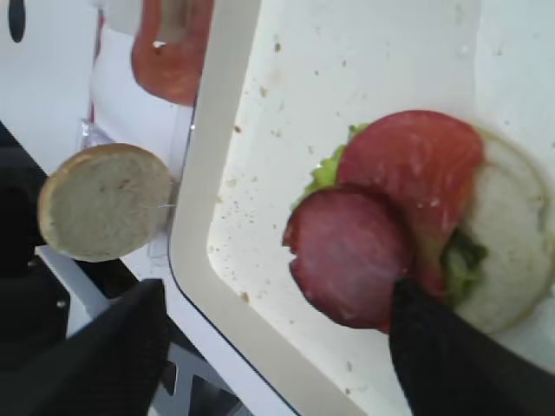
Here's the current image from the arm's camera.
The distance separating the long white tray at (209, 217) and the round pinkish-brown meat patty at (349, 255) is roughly 136 mm.
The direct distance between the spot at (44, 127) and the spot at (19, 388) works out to 456 mm.
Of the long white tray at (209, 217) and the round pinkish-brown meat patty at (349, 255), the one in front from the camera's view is the round pinkish-brown meat patty.
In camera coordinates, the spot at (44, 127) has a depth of 459 mm.
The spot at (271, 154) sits 235 mm from the camera.
